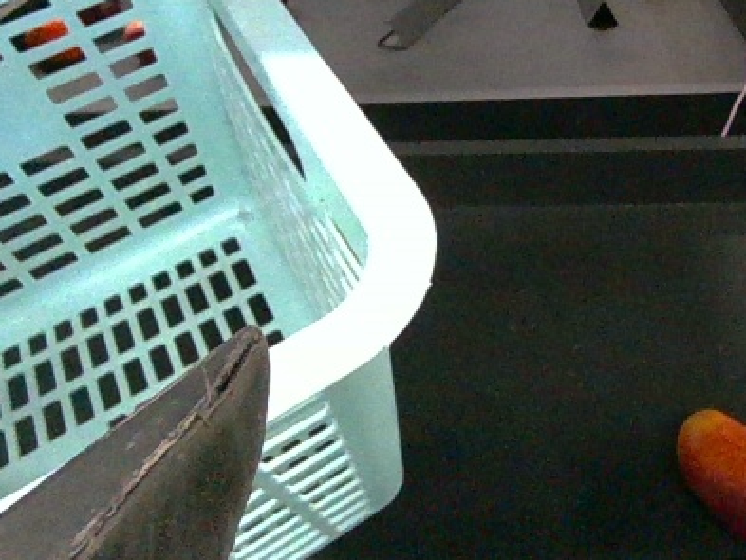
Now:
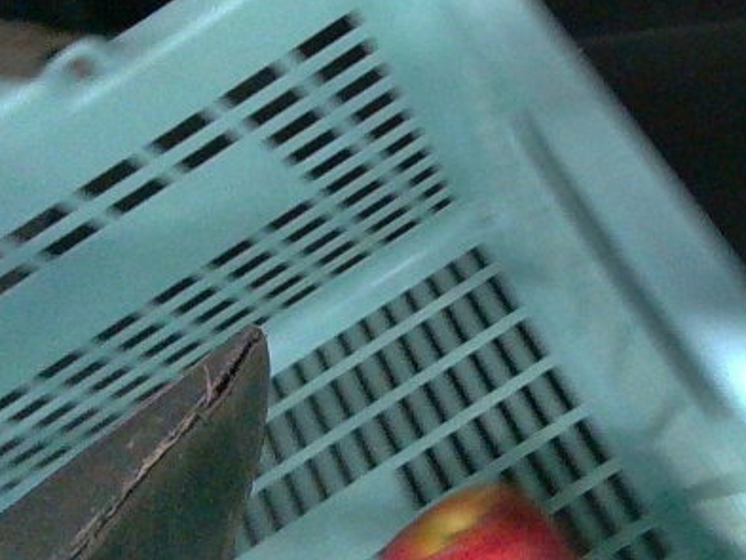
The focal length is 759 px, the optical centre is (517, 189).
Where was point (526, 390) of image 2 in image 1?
hidden
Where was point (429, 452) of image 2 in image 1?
hidden
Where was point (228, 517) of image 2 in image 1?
on the gripper
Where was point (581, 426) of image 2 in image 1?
hidden
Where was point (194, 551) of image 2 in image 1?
on the gripper
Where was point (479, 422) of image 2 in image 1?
hidden
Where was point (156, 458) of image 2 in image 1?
on the gripper
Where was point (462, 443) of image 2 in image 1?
hidden
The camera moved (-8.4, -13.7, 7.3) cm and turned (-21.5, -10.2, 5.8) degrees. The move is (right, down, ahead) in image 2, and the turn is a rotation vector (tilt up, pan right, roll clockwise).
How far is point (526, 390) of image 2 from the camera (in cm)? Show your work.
Same point in image 1: hidden, so can't triangulate
Depth by eye ~ 38.7 cm
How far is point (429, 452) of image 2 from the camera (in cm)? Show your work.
Same point in image 1: hidden, so can't triangulate
Depth by eye ~ 38.4 cm
